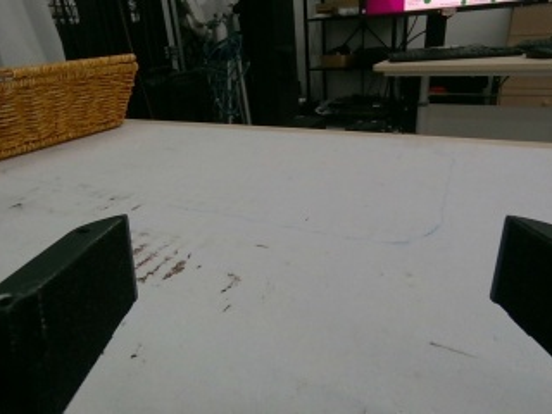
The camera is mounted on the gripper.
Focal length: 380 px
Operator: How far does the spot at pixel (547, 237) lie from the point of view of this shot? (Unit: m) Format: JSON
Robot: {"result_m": 0.069}
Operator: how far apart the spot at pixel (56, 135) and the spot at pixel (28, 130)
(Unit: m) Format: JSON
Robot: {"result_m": 0.034}
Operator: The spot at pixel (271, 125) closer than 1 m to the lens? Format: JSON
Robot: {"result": false}
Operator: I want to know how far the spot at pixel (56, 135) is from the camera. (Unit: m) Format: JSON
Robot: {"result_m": 0.451}
